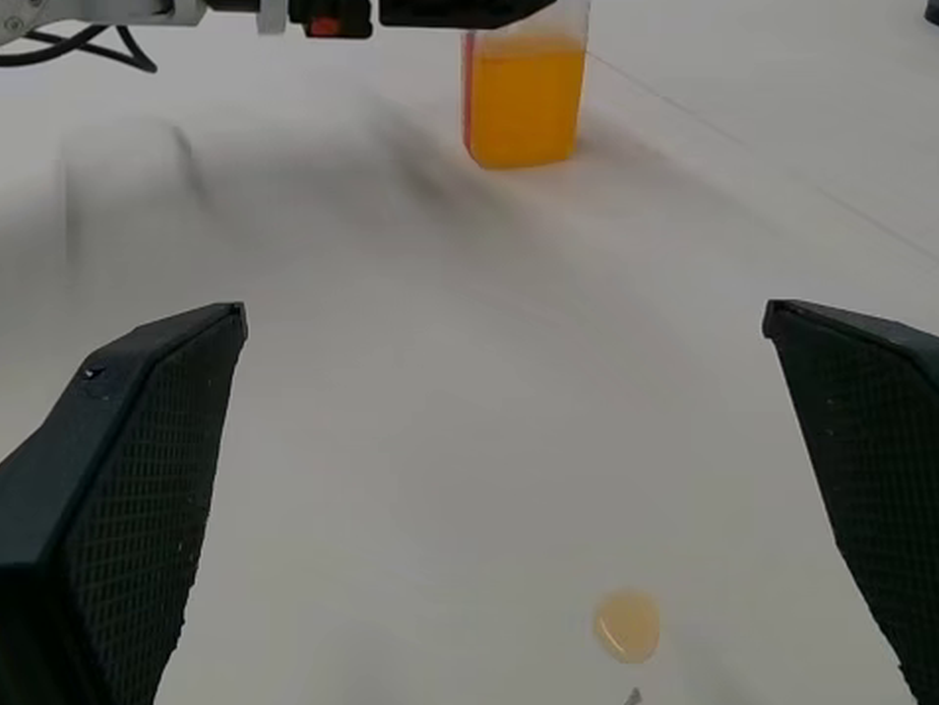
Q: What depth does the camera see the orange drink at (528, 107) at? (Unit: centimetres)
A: 37.8 cm.
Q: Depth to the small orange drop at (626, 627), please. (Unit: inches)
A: 7.7 in.
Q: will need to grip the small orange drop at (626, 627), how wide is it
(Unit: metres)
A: 0.017 m.
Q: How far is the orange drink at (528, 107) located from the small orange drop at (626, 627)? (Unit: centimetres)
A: 24.7 cm.
